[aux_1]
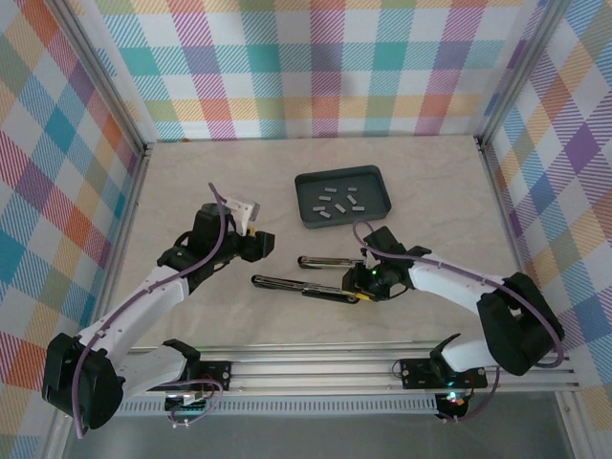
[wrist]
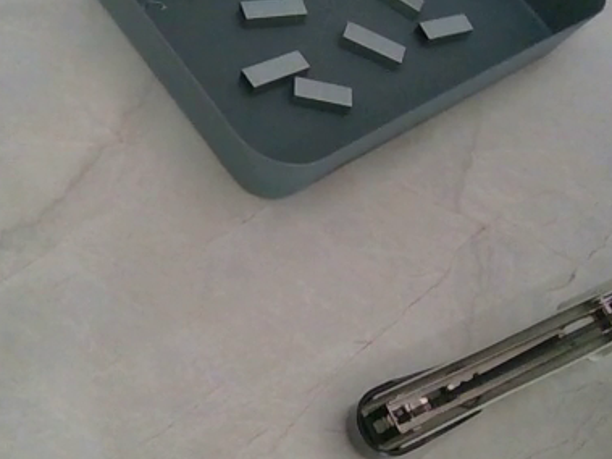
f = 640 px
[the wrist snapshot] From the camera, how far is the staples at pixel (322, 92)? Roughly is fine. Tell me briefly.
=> 34 centimeters.
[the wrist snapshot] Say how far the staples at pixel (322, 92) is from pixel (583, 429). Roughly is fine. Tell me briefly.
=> Roughly 21 centimeters in a straight line.
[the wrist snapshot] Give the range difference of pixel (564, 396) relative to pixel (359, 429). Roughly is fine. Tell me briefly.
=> By about 6 centimeters.
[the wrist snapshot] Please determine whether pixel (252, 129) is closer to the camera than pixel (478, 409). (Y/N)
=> N
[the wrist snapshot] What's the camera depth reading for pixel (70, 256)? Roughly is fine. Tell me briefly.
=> Its depth is about 27 centimeters.
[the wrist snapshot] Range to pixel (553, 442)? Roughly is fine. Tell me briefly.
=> 29 centimeters or so.
